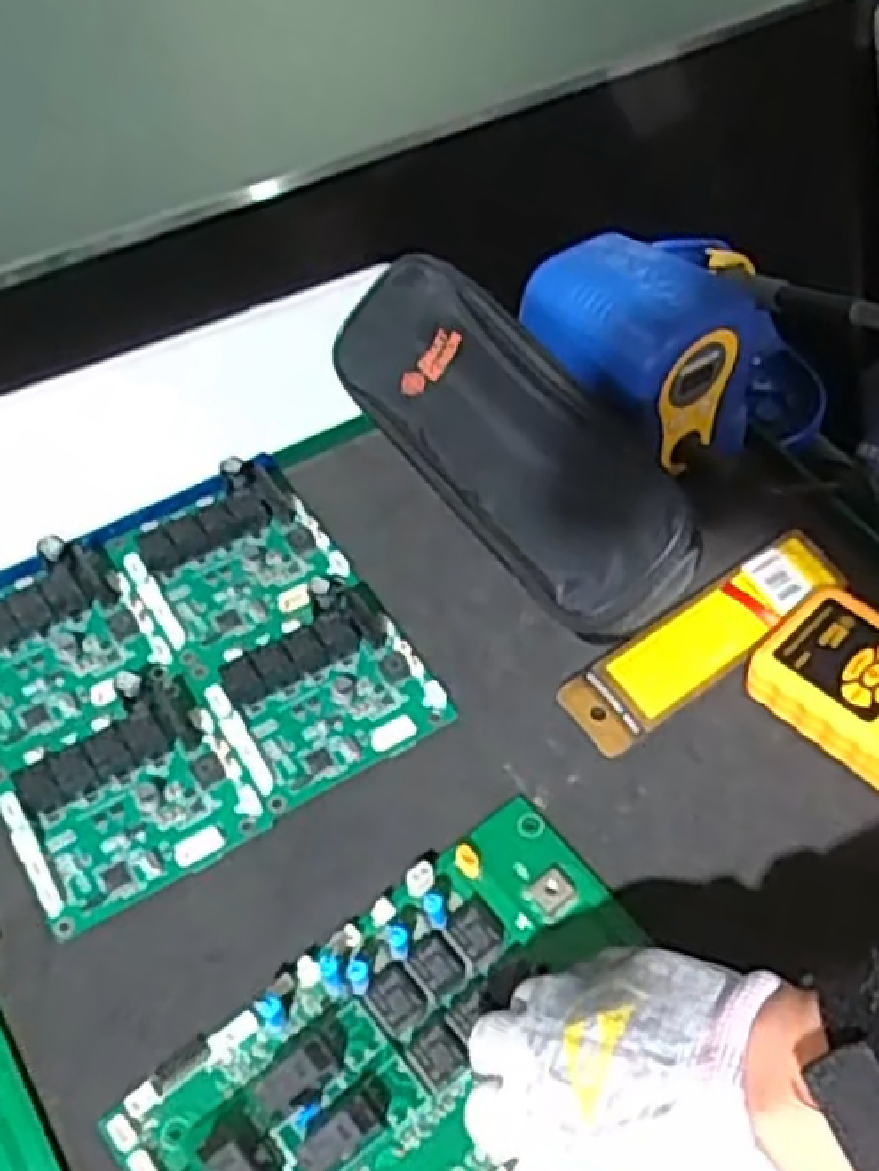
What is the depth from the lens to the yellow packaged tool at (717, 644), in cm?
55.4
